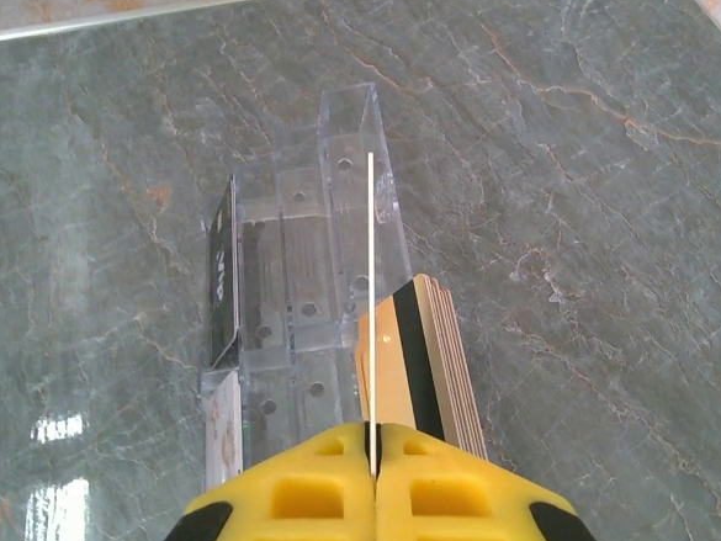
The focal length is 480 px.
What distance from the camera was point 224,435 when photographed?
0.695 feet

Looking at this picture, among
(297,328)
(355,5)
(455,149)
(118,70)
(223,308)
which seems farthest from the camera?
(355,5)

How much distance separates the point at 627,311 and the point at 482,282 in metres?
0.083

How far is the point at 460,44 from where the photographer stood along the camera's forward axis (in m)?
0.360

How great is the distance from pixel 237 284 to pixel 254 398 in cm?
6.5

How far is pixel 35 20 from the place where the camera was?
38.4cm

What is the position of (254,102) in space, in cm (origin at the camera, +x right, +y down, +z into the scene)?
(-7.4, -11.7, 33.7)

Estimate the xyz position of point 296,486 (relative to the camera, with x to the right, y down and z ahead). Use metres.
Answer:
(-0.009, 0.032, 0.071)

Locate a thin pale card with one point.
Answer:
[371, 285]

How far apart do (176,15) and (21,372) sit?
28.3cm

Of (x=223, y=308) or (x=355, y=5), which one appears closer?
(x=223, y=308)

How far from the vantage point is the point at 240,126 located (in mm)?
329

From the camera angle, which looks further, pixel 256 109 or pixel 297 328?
pixel 256 109

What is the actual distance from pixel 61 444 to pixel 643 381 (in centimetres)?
30.0

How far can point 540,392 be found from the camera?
0.248 meters

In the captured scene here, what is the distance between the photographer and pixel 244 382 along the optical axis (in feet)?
0.830

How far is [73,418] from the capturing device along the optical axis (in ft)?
0.813

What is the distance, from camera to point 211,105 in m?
0.337
